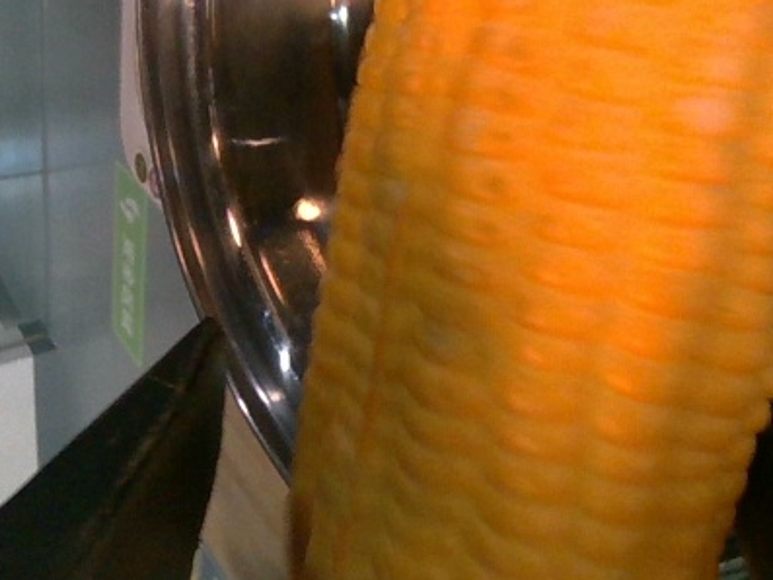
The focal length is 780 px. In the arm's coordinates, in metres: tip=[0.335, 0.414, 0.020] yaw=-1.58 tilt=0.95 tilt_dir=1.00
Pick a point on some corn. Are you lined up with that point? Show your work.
Corn: pixel (608, 168)
Spot straight below the gripper: (452, 350)
Gap right in the image ≈ 0.031 m
Gap up in the image ≈ 0.026 m
Image right, in the arm's axes = (cos(yaw), sin(yaw)) = (cos(-1.58), sin(-1.58)) = (-0.009, -1.000)
Image up, in the arm's axes = (-sin(yaw), cos(yaw)) = (1.000, -0.009)
Move = gap right · image right + gap up · image up = 0.031 · (-0.009, -1.000) + 0.026 · (1.000, -0.009) = (0.026, -0.031) m
Goal = tip + move = (0.335, 0.414) + (0.026, -0.031) = (0.361, 0.383) m
Length of the move = √(0.026² + (-0.031)²) = 0.040 m
Lined up (within 0.02 m)? 0.040 ≥ 0.02, so no
